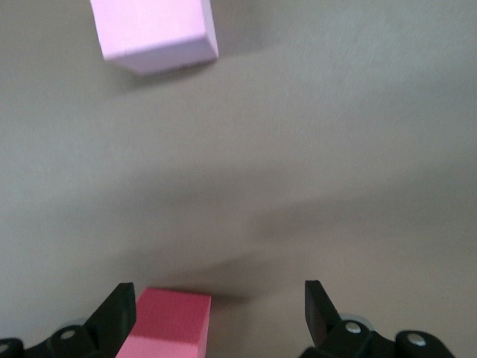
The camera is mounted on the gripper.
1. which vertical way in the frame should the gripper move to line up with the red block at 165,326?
down
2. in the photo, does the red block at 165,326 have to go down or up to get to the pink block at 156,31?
up
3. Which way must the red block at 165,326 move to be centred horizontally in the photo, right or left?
right
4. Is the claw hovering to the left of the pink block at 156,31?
no
